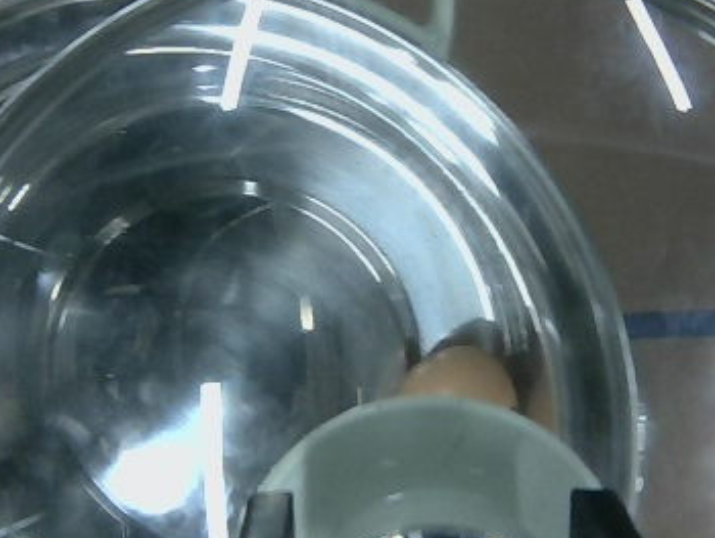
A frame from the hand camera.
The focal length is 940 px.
Q1. Give me the range from the camera to the spot at pixel (186, 197). A rough figure will do. Reply in plain English.
A1. It's roughly 32 cm from the lens.

Q2. Looking at this photo, what's the depth of the spot at pixel (566, 76)? A rough figure will do. Reply in plain English.
A2. It's 36 cm away.

Q3. Would you say the spot at pixel (391, 86) lies more than 19 cm from where the camera is?
A3. yes

Q4. Let me know the depth of the spot at pixel (699, 305). A rough figure will do. Reply in plain English.
A4. I'd say 36 cm.

Q5. What is the Euclidean distance between the spot at pixel (186, 197) and the spot at pixel (703, 285)? A rough figure will do. Reply in plain English.
A5. 20 cm or so.

Q6. Looking at this photo, is the spot at pixel (703, 285) farther from the camera than the spot at pixel (323, 502)?
A6. yes

Q7. What distance is the spot at pixel (591, 172) from the camera at? A rough figure will do. Reply in plain English.
A7. 36 cm.

